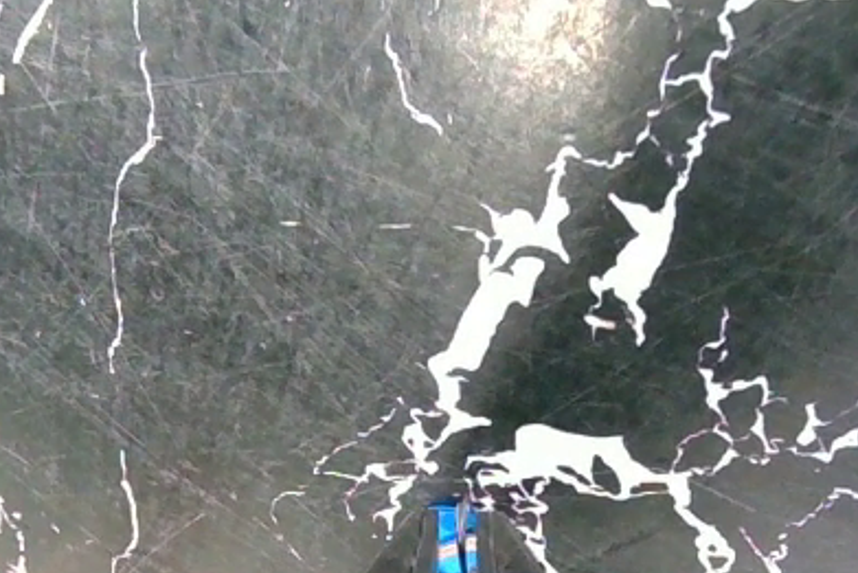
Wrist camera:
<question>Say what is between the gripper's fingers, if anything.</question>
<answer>A small blue item with pale and orange markings is between the dark fingers, though it's unclear exactly what it is.</answer>
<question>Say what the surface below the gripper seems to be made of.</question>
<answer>It looks like dark polished marble or a marble-patterned imitation of it.</answer>
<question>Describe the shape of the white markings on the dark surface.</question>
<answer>Irregular, jagged, branching veins</answer>
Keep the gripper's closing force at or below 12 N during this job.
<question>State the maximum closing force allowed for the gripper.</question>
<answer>12 N</answer>
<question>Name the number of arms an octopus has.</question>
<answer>Eight</answer>
